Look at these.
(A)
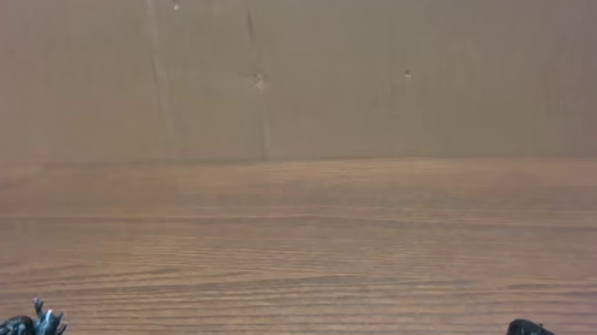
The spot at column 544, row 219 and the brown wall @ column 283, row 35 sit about fourteen inches from each other.
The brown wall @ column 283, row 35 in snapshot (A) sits twenty-three inches from the camera.
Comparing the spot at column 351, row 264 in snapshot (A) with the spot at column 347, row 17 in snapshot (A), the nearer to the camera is the spot at column 351, row 264 in snapshot (A).
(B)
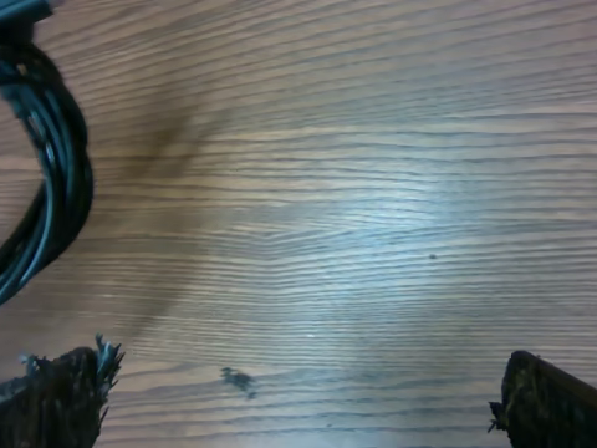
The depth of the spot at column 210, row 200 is twelve inches.
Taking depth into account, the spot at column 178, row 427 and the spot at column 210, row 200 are six inches apart.
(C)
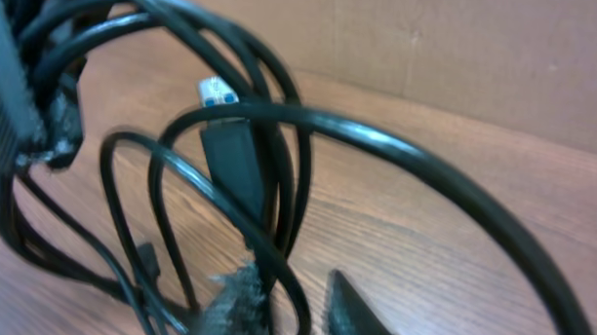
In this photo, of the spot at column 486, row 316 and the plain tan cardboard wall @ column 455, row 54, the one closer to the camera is the spot at column 486, row 316.
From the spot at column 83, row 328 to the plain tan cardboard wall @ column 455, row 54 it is twenty-five inches.
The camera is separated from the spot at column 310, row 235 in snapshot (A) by nineteen inches.
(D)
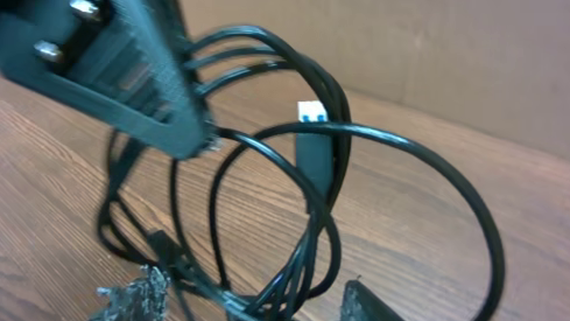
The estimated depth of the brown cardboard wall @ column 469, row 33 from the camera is twenty inches.
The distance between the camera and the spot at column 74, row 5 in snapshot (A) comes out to twenty-five inches.
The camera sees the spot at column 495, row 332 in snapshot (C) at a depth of twelve inches.
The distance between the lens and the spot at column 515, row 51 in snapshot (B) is ten inches.
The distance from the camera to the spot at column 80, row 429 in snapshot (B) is three inches.
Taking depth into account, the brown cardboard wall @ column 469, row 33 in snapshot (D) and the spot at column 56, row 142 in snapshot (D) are twenty-five inches apart.
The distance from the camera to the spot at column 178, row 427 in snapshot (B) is eleven inches.
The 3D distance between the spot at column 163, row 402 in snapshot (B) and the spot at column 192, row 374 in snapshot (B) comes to one inch.
